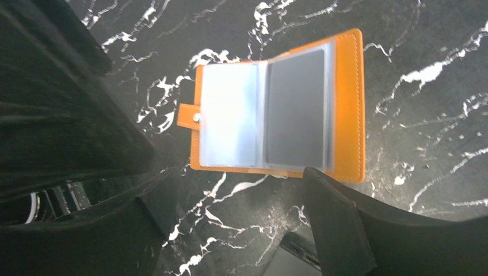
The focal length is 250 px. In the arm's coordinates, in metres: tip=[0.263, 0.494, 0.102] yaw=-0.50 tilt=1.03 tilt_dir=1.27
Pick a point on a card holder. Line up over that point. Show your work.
Card holder: pixel (273, 118)
Where the gripper would land: (266, 171)
Gap right in the image: about 0.009 m
Gap up in the image: about 0.044 m
Image right, in the arm's axes = (cos(yaw), sin(yaw)) = (cos(-0.50), sin(-0.50)) = (0.878, -0.479)
Image up, in the arm's axes = (-sin(yaw), cos(yaw)) = (0.479, 0.878)
Move = gap right * image right + gap up * image up = 0.009 * (0.878, -0.479) + 0.044 * (0.479, 0.878) = (0.029, 0.034) m
Target = tip + move = (0.263, 0.494) + (0.029, 0.034) = (0.292, 0.528) m
Distance to move = sqrt(0.029^2 + 0.034^2) = 0.045 m
Already lined up (within 0.02 m)? 0.045 >= 0.02, so no
